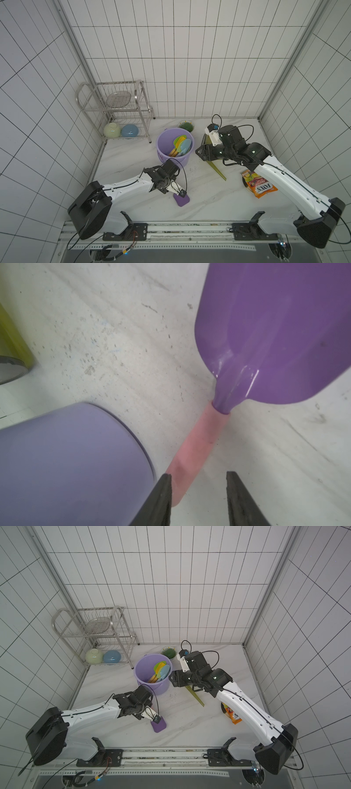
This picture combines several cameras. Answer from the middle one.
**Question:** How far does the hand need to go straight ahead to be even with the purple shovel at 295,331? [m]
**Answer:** 0.015 m

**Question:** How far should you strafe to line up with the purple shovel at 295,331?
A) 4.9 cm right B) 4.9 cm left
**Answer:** A)

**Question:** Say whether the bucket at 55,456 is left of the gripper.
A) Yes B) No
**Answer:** A)

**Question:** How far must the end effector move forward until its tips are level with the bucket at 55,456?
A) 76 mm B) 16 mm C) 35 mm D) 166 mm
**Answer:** B)

